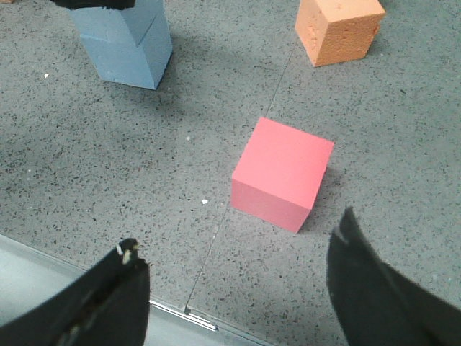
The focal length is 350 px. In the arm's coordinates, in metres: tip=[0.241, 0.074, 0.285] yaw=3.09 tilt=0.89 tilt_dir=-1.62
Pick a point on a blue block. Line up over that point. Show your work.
Blue block: at (128, 63)
Going straight down, the gripper lands at: (238, 325)
Offset right in the image ≈ -0.100 m
Offset up in the image ≈ 0.227 m
Image right, in the arm's axes = (cos(yaw), sin(yaw)) = (cos(3.09), sin(3.09)) = (-0.999, 0.052)
Image up, in the arm's axes = (-sin(yaw), cos(yaw)) = (-0.052, -0.999)
Move = offset right * image right + offset up * image up = -0.100 * (-0.999, 0.052) + 0.227 * (-0.052, -0.999) = (0.088, -0.232) m
Target = tip + move = (0.241, 0.074) + (0.088, -0.232) = (0.329, -0.158) m
Length of the move = sqrt(0.088^2 + (-0.232)^2) = 0.248 m
Lined up before moving (within 0.02 m)? 0.248 >= 0.02, so no
